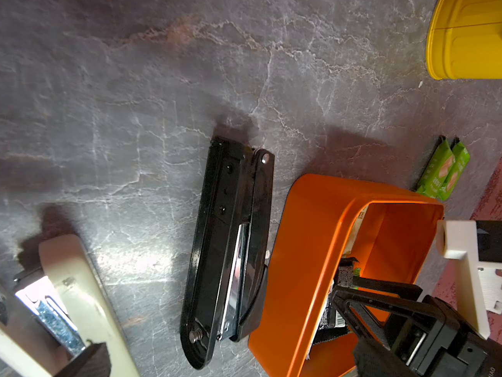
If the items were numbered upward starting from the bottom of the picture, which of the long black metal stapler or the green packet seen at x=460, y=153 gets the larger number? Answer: The green packet.
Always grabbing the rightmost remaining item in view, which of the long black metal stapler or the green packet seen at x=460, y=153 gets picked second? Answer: The long black metal stapler.
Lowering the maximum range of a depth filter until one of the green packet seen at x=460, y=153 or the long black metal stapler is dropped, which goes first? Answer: The green packet.
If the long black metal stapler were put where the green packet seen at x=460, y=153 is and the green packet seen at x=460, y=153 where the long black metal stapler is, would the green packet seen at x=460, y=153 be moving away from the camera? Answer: No.
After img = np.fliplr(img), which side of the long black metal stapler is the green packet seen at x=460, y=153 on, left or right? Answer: Left.
